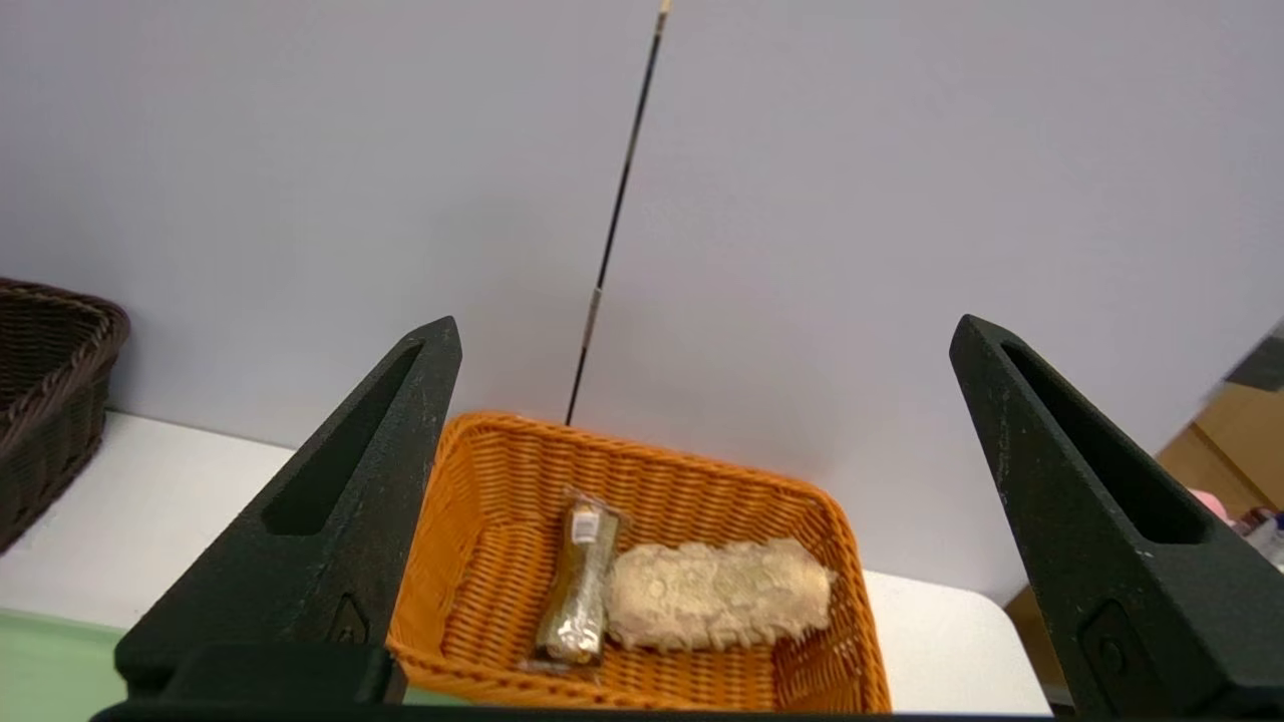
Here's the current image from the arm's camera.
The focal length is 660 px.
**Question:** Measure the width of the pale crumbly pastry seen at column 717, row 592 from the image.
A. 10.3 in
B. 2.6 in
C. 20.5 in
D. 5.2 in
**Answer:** B.

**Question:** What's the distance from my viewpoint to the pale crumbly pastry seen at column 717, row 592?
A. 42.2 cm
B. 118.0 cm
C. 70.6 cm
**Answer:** A.

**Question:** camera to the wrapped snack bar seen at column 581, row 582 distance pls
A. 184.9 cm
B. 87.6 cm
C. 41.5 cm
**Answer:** C.

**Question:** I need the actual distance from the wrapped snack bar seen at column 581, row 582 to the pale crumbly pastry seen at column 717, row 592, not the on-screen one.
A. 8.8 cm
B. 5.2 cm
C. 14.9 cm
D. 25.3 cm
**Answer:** A.

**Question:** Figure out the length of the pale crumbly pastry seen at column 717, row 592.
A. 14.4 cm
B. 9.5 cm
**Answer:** A.

